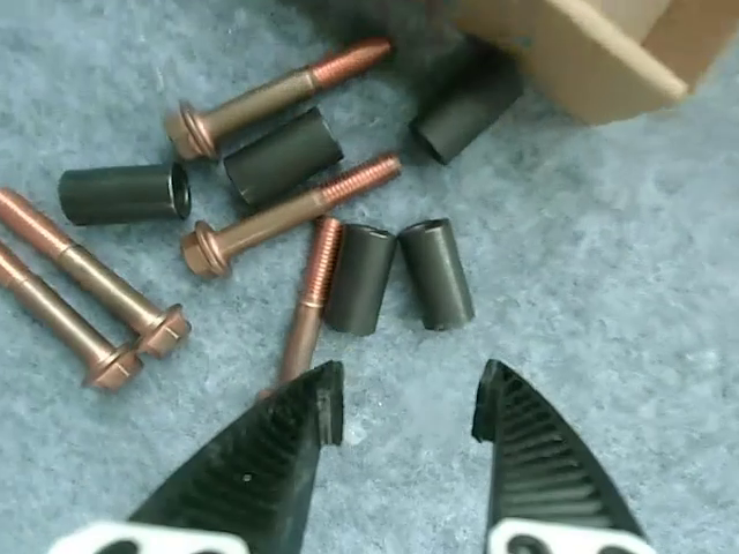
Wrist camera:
Q: Could you estimate how far pixel 356,365 is from the camera?
A: 18.5 centimetres
Q: What depth does the camera see pixel 612,504 at?
A: 8.3 centimetres
Q: Judging from the image, how far is pixel 356,365 from pixel 68,90?
A: 12.9 centimetres
Q: Do you think pixel 378,489 or pixel 572,461 is closer to the camera?
A: pixel 572,461
Q: Pixel 646,499 and pixel 68,90: which one is nearer to the camera?
A: pixel 68,90
Q: Tell me how far into the scene pixel 328,161 sits, measured from the camera.
A: 16.3 centimetres
